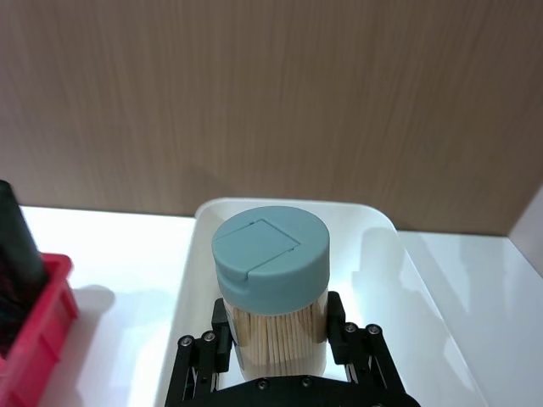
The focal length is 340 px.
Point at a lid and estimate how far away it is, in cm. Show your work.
Location: (270, 249)
Edges: (215, 260), (328, 260)
Apparent size = 328 - 215 = 113 px
Real size: about 4.1 cm
Depth = focal length * real size / apparent size = 340 * 4.1 / 113 = 12.3 cm
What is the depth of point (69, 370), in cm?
31.0
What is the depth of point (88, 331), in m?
0.342
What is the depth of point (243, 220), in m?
0.138
